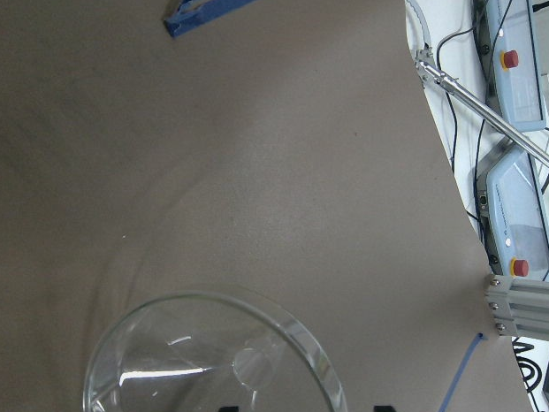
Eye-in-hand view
Query: The spot at [194, 147] vs the spot at [331, 229], which is nearer the lens?
Result: The spot at [194, 147]
Query: Could you work out the distance between the spot at [271, 221] and the spot at [194, 147], in cm?
Result: 6.9 centimeters
Query: How much more distant from the viewpoint is the spot at [227, 353] than the spot at [102, 305], in cm?
Result: 4.2 centimeters
Query: How far off is the spot at [244, 318] from whoever took this picture, in cm?
Result: 24.0 centimeters
Query: 45 centimeters — is the spot at [271, 221] closer than that to the camera? Yes or no?
Result: Yes
Query: Q: distance between the spot at [233, 331] and the spot at [227, 353], in cm?
Result: 1.2 centimeters
Query: how far away is the spot at [233, 331] from the camera in this shot
Use cm.
Result: 23.6 centimeters
